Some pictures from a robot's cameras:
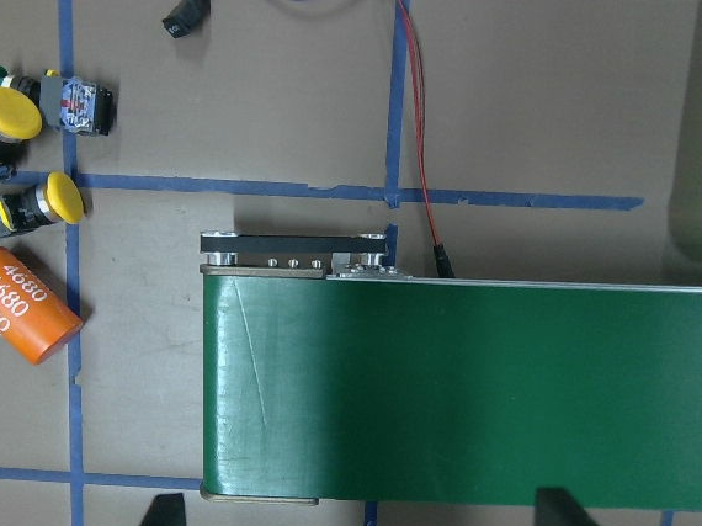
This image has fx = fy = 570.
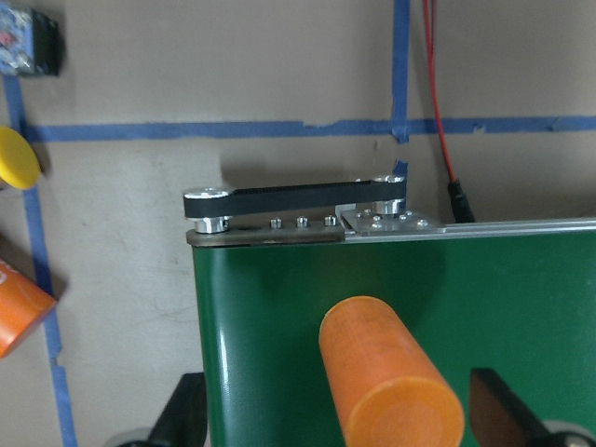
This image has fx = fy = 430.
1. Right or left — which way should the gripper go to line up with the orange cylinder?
Right
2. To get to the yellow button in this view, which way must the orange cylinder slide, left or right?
Left
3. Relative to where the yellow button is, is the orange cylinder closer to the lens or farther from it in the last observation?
Closer
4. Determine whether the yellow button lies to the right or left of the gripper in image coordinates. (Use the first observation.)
Left
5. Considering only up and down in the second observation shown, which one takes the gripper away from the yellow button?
Down
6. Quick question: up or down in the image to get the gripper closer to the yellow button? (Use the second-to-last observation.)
Up
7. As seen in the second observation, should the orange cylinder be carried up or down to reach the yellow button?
Up
